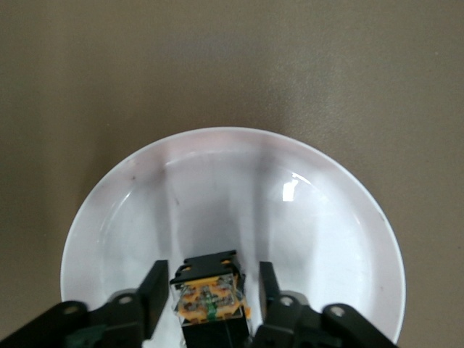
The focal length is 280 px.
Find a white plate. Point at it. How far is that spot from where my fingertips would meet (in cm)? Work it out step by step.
Where the fingertips would meet: pixel (215, 277), depth ≈ 16.4 cm
White plate: pixel (255, 192), depth ≈ 15.6 cm
Forward = object depth - fingertip depth = 15.6 - 16.4 = -0.8 cm
Right of the fingertips ≈ 2.3 cm
Down from the fingertips ≈ -5.0 cm
Distance = √(forward² + right² + down²) = √((-0.8)² + 2.3² + (-5.0)²) = 5.6 cm
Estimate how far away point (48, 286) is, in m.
0.174
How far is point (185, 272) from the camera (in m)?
0.148
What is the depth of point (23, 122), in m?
0.158
